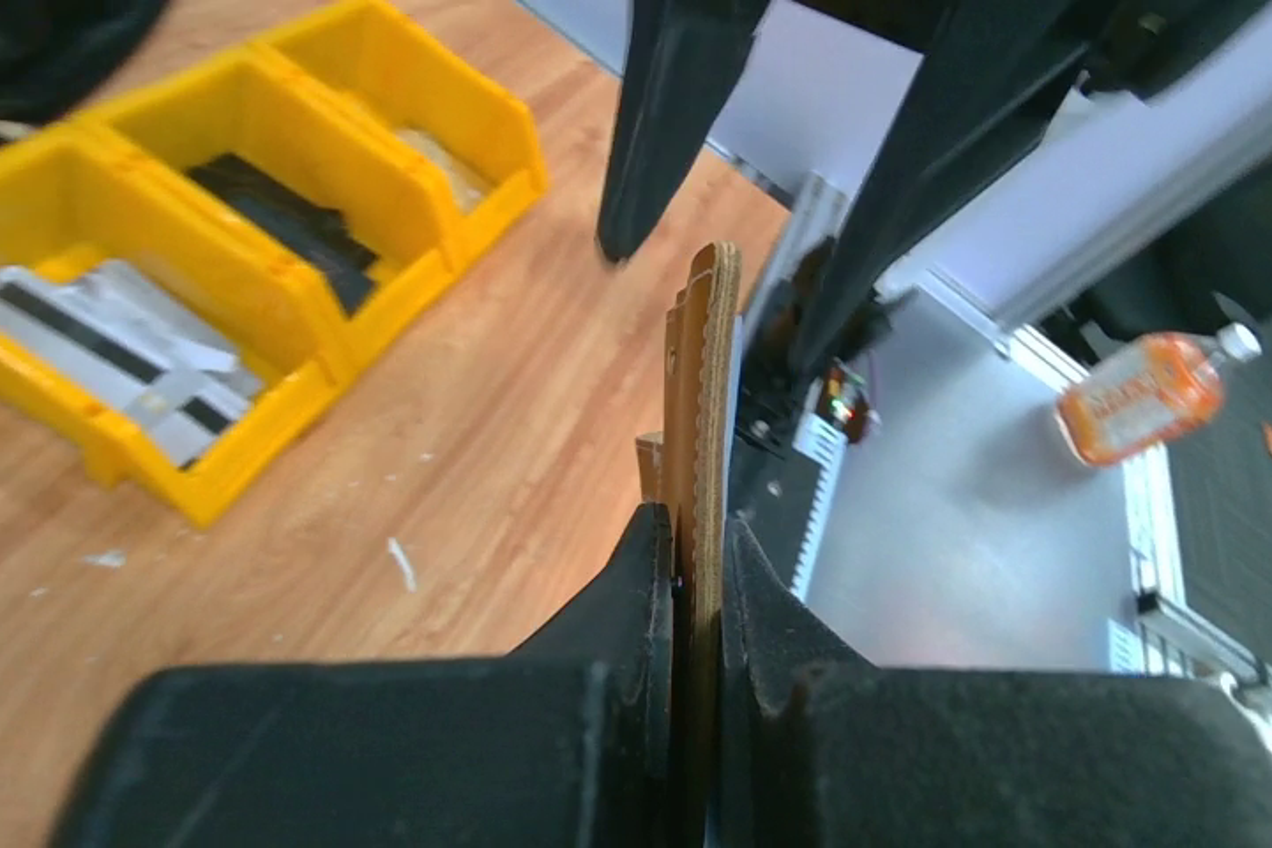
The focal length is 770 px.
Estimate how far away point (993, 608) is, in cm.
67.6
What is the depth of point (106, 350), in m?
0.393
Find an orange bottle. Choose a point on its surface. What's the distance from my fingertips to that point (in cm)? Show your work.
Where the fingertips would meet: pixel (702, 527), depth ≈ 14.9 cm
Orange bottle: pixel (1147, 396), depth ≈ 78.7 cm
Forward = object depth − fingertip depth = 78.7 − 14.9 = 63.8 cm
Right of the fingertips ≈ 45.9 cm
Down from the fingertips ≈ -5.5 cm
Total distance = √(forward² + right² + down²) = √(63.8² + 45.9² + (-5.5)²) = 78.8 cm
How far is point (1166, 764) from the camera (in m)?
0.031
